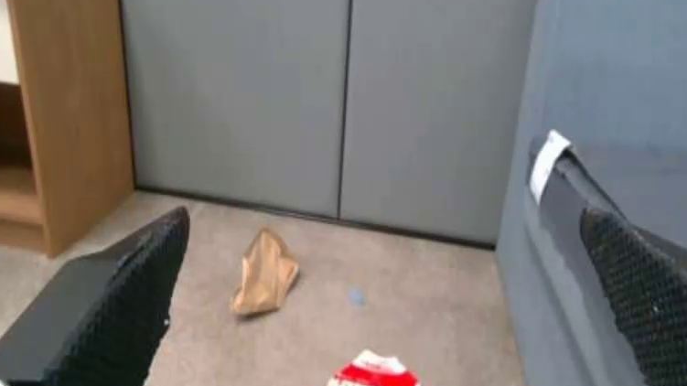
Give an estimate of the overall length of the tan paper bag. I need it in meters.
0.185 m.

How far are the sofa and the tan paper bag from each other in meters?
0.800 m.

width of the tan paper bag in meters?
0.114 m.

